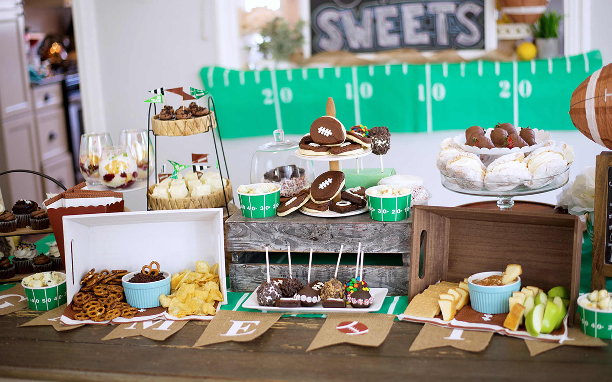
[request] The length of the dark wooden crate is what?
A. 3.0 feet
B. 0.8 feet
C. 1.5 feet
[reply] C
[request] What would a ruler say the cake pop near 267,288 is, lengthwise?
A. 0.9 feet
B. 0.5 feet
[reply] B
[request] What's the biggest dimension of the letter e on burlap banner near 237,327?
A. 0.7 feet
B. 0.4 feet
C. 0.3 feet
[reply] A
